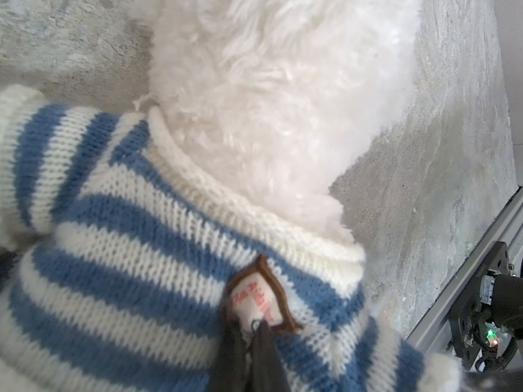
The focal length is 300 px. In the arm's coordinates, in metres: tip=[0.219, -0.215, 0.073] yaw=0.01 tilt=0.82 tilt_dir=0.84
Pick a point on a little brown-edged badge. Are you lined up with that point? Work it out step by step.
Little brown-edged badge: at (257, 300)
Where the gripper would land if lowered straight down: (162, 288)
Offset right in the picture ~ -0.005 m (measured parallel to the ground, though from here the point appears right of the landing spot)
Offset up in the picture ~ 0.015 m (measured parallel to the ground, though from here the point appears below the landing spot)
Picture right, in the arm's axes = (cos(yaw), sin(yaw)) = (cos(0.01), sin(0.01)) = (1.000, 0.010)
Picture up, in the arm's axes = (-sin(yaw), cos(yaw)) = (-0.010, 1.000)
Move = offset right * picture right + offset up * picture up = -0.005 * (1.000, 0.010) + 0.015 * (-0.010, 1.000) = (-0.005, 0.015) m
Target = tip + move = (0.219, -0.215) + (-0.005, 0.015) = (0.214, -0.200) m
Distance to move = sqrt((-0.005)**2 + 0.015**2) = 0.016 m
Lined up (within 0.02 m)? 0.016 < 0.02, so yes
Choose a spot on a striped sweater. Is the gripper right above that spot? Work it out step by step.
Striped sweater: at (134, 242)
Where the gripper would land if lowered straight down: (162, 288)
Offset right in the picture ~ -0.034 m
Offset up in the picture ~ 0.031 m
Picture right, in the arm's axes = (cos(yaw), sin(yaw)) = (cos(0.01), sin(0.01)) = (1.000, 0.010)
Picture up, in the arm's axes = (-sin(yaw), cos(yaw)) = (-0.010, 1.000)
Move = offset right * picture right + offset up * picture up = -0.034 * (1.000, 0.010) + 0.031 * (-0.010, 1.000) = (-0.034, 0.031) m
Target = tip + move = (0.219, -0.215) + (-0.034, 0.031) = (0.185, -0.184) m
Distance to move = sqrt((-0.034)**2 + 0.031**2) = 0.046 m
Lined up (within 0.02 m)? 0.046 >= 0.02, so no
